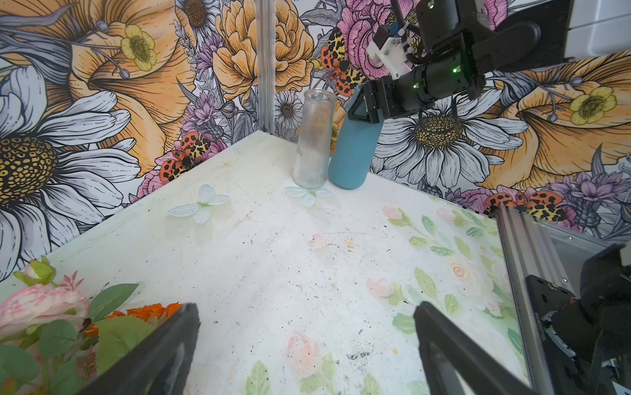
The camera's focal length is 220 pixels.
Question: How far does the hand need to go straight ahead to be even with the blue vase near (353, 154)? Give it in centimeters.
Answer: 41.8 cm

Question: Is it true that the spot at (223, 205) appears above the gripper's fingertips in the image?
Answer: yes

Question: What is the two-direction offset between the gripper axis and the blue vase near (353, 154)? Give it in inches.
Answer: 4.3 in to the right, 2.7 in down

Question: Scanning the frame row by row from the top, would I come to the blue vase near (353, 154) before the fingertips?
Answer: yes

